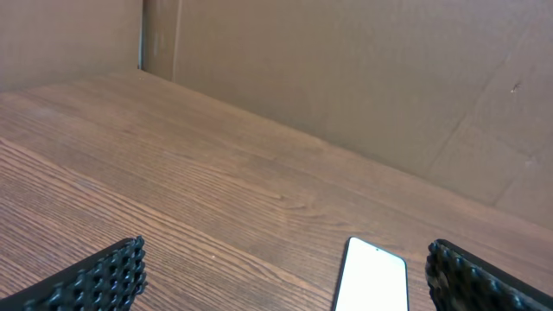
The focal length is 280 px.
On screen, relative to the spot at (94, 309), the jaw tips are higher.
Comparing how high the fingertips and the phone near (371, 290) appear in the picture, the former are higher.
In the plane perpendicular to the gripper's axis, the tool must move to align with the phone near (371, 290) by 10.1 cm to the right and 18.5 cm down.
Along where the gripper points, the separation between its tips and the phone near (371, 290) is 13.2 cm.
